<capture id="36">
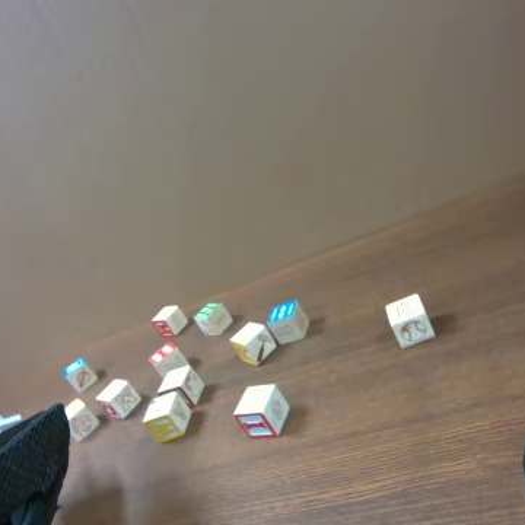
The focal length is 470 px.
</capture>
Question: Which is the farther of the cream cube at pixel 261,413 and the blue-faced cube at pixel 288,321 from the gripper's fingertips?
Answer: The blue-faced cube

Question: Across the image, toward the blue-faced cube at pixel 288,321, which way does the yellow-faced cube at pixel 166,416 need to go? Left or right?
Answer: Right

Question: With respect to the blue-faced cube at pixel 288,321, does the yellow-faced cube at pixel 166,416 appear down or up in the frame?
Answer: Down

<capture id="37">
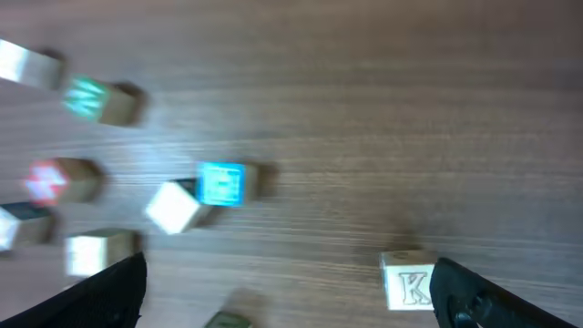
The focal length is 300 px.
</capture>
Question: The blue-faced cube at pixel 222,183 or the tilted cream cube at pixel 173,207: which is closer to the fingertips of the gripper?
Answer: The blue-faced cube

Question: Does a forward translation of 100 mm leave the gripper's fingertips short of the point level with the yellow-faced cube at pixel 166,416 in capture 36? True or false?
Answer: True

